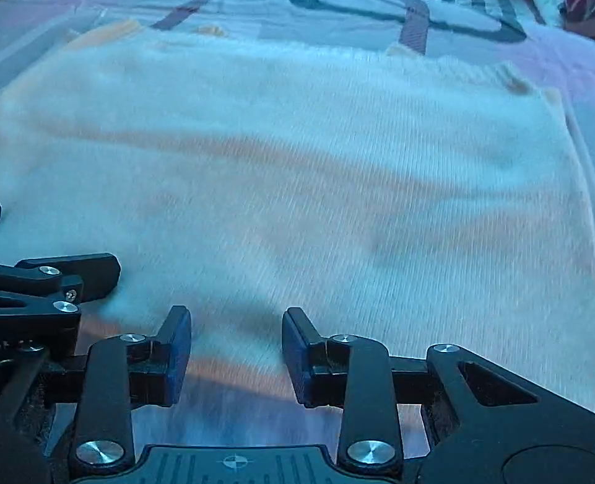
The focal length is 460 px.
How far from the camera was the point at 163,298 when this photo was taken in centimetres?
17.6

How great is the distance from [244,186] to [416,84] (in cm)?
15.0

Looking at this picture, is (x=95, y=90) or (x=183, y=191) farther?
(x=95, y=90)

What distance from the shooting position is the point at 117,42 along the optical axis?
330 mm

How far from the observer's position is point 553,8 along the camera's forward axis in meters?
1.132

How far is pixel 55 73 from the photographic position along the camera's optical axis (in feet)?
0.951

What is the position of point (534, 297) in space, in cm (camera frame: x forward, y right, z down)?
(17.9, 10.2, 2.5)

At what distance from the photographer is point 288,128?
255 millimetres

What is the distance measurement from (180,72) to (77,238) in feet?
0.514

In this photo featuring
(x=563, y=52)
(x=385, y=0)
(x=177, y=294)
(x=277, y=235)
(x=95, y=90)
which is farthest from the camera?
(x=385, y=0)

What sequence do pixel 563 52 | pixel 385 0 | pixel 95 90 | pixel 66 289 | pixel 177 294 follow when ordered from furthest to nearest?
1. pixel 385 0
2. pixel 563 52
3. pixel 95 90
4. pixel 177 294
5. pixel 66 289

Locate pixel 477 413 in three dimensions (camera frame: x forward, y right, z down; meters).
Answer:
(0.068, 0.030, 0.028)

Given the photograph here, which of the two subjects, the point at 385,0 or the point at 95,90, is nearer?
the point at 95,90

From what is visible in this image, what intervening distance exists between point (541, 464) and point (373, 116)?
0.781 ft

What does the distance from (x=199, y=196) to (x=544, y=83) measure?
29.3cm

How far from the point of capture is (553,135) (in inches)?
9.65

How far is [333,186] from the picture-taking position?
225mm

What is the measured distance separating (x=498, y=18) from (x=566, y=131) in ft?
0.790

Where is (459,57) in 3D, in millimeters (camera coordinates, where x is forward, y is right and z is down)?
(347, 139, -148)

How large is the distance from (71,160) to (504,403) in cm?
23.7

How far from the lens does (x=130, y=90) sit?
28.3 centimetres

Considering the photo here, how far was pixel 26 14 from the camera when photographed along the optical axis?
0.433m

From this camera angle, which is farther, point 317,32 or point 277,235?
point 317,32
